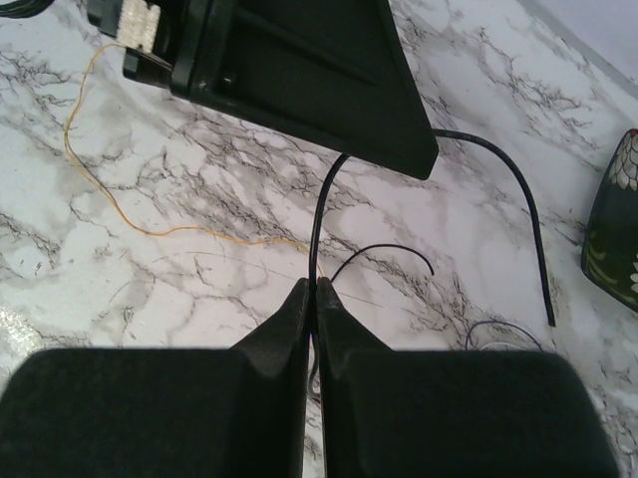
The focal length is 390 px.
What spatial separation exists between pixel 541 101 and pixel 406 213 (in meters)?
0.226

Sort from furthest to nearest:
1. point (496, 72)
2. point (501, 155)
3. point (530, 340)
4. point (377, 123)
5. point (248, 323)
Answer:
1. point (496, 72)
2. point (501, 155)
3. point (530, 340)
4. point (248, 323)
5. point (377, 123)

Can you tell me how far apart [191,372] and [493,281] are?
0.396 metres

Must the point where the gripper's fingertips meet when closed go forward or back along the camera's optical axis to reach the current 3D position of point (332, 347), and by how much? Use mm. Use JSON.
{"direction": "back", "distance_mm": 66}

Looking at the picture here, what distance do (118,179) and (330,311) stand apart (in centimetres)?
33.1

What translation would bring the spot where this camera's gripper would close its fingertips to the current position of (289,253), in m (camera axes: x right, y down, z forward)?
(-0.024, -0.006, 0.218)

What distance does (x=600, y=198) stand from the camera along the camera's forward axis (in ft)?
1.328

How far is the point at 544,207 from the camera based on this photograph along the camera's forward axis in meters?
0.413

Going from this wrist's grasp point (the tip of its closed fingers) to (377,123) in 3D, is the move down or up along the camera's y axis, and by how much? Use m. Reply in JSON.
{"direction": "up", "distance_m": 0.055}

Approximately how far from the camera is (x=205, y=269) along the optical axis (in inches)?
13.90

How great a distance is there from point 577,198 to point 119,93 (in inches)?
19.40

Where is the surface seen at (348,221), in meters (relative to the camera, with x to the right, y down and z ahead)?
(0.027, -0.019, 0.382)

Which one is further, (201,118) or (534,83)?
(534,83)

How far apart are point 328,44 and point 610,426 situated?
430 mm

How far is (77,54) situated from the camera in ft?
1.297

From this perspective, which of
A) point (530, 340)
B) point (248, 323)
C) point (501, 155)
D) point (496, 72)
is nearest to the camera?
point (248, 323)

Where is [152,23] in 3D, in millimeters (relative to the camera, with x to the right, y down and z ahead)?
(-36, -47, 83)

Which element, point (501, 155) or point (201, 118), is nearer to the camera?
point (201, 118)

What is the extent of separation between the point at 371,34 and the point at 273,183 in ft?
0.906

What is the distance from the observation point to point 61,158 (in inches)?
14.36

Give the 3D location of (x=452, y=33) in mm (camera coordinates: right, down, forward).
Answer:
(156, -247, 461)

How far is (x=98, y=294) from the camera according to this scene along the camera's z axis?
0.336m

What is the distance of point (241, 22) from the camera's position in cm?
9.8

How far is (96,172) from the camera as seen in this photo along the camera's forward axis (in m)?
0.365

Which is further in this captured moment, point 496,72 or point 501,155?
point 496,72

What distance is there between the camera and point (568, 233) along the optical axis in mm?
408

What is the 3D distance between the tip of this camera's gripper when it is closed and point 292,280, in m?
0.213
